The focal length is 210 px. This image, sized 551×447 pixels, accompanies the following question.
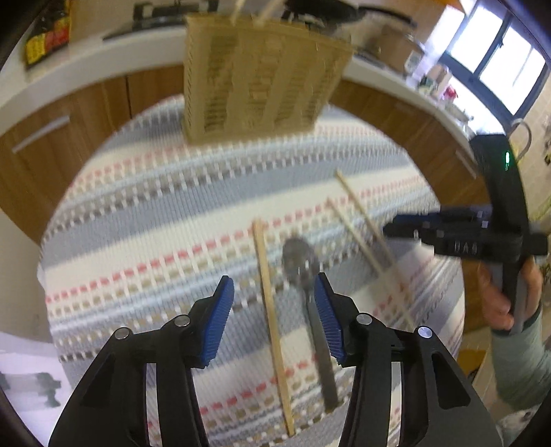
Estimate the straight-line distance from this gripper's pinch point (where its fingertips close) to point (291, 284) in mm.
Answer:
51

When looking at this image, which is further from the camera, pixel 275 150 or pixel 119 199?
pixel 275 150

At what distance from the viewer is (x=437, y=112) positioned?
1.998 feet

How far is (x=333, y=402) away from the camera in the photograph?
0.13 meters

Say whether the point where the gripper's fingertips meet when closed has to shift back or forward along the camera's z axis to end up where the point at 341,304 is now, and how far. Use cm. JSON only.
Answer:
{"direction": "back", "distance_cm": 4.2}

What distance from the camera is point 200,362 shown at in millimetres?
62

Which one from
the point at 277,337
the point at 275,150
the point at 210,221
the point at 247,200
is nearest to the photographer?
the point at 277,337

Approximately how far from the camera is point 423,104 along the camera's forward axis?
0.55 m

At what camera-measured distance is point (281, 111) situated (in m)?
0.23

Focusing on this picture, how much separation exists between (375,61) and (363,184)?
0.53m

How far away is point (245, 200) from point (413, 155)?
0.99m

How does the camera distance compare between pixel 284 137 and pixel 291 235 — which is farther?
pixel 284 137

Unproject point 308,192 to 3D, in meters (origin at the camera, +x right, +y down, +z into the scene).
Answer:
(0.036, -0.040, 0.232)

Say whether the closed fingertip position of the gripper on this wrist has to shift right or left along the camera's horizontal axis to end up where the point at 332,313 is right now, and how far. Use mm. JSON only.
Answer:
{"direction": "right", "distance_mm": 25}

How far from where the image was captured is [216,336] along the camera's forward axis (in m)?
0.08

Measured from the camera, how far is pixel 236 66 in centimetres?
14.9

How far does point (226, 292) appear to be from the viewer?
4.20 inches

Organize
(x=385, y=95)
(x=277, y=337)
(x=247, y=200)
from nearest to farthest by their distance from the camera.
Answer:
(x=277, y=337), (x=247, y=200), (x=385, y=95)

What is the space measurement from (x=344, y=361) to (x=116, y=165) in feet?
0.87

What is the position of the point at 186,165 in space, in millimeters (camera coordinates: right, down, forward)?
(-95, -67, 205)

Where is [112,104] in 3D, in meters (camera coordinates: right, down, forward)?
(-0.254, -0.194, 0.213)

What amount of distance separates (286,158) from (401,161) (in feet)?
0.84

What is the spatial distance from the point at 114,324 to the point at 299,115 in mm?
303

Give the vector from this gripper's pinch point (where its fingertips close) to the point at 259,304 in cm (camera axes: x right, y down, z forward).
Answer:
(-1.3, 2.7, 3.3)

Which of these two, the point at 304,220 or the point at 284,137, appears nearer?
the point at 304,220

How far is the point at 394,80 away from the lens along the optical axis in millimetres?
403

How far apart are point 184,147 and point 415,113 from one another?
861 millimetres
